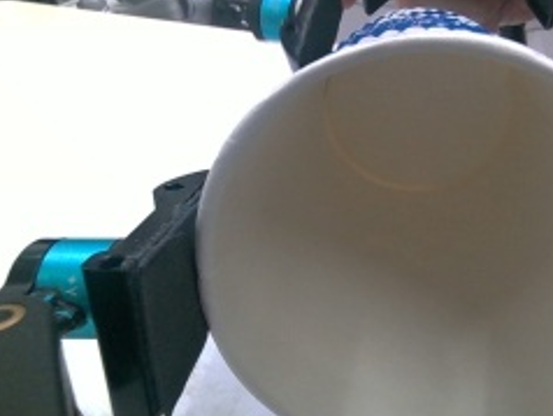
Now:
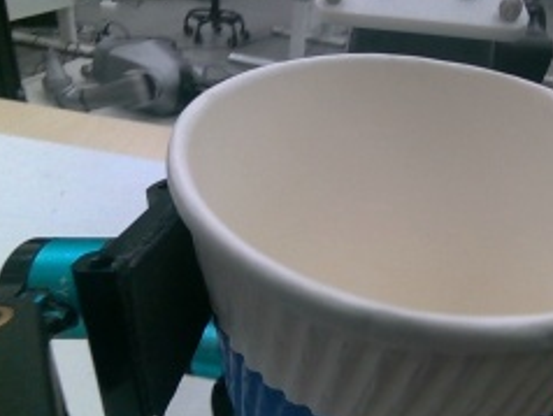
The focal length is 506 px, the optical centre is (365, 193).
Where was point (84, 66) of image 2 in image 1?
out of view
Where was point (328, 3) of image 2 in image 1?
out of view
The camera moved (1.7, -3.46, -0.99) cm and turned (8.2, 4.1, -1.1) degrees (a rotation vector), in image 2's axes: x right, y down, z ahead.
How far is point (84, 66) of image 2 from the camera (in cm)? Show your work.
Match in image 1: out of view, so can't triangulate
Depth ~ 210.3 cm
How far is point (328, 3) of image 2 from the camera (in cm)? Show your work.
Match in image 1: out of view, so can't triangulate
Depth ~ 12.7 cm
